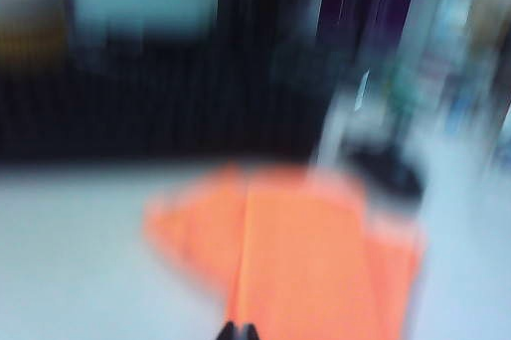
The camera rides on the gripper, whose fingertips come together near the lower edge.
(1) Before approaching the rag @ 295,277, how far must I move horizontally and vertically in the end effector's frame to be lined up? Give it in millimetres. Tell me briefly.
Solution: Go 16 millimetres right and 158 millimetres down.
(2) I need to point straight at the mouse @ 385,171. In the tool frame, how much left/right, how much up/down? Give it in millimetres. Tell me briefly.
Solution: Shift 106 millimetres right and 155 millimetres down.
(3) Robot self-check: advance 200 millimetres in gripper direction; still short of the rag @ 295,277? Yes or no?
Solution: No.
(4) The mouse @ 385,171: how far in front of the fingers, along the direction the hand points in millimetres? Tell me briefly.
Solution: Around 313 millimetres forward.
